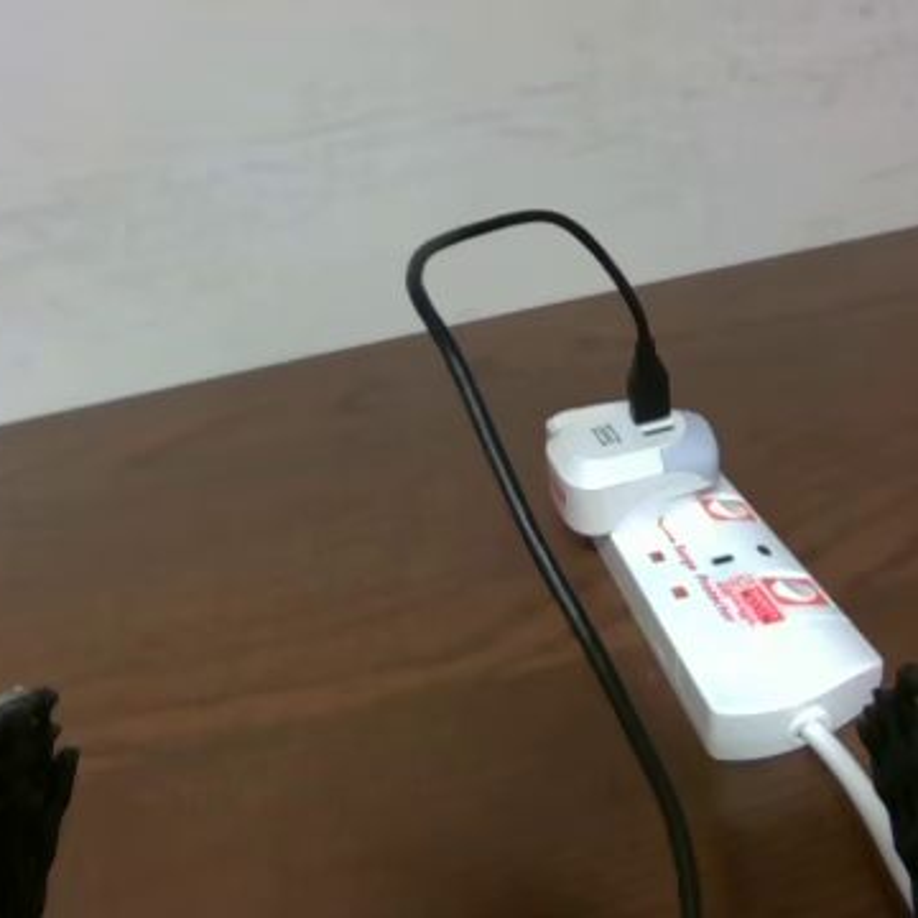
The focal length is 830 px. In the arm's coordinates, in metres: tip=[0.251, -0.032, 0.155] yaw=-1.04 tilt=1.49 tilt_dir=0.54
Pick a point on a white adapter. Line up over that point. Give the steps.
White adapter: pixel (618, 460)
Spot straight below the gripper: below the image
Gap right in the image: about 0.054 m
Gap up in the image: about 0.226 m
Image right, in the arm's axes = (cos(yaw), sin(yaw)) = (cos(-1.04), sin(-1.04)) = (0.506, -0.862)
Image up, in the arm's axes = (-sin(yaw), cos(yaw)) = (0.862, 0.506)
Move = gap right * image right + gap up * image up = 0.054 * (0.506, -0.862) + 0.226 * (0.862, 0.506) = (0.222, 0.068) m
Target = tip + move = (0.251, -0.032) + (0.222, 0.068) = (0.473, 0.036) m
Length of the move = sqrt(0.222^2 + 0.068^2) = 0.232 m
Already lined up (within 0.02 m)? 0.232 >= 0.02, so no
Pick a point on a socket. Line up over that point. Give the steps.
Socket: pixel (733, 600)
Spot straight below the gripper: below the image
Gap right in the image: about 0.082 m
Gap up in the image: about 0.170 m
Image right, in the arm's axes = (cos(yaw), sin(yaw)) = (cos(-1.04), sin(-1.04)) = (0.506, -0.862)
Image up, in the arm's axes = (-sin(yaw), cos(yaw)) = (0.862, 0.506)
Move = gap right * image right + gap up * image up = 0.082 * (0.506, -0.862) + 0.170 * (0.862, 0.506) = (0.188, 0.015) m
Target = tip + move = (0.251, -0.032) + (0.188, 0.015) = (0.439, -0.017) m
Length of the move = sqrt(0.188^2 + 0.015^2) = 0.189 m
Already lined up (within 0.02 m)? 0.189 >= 0.02, so no
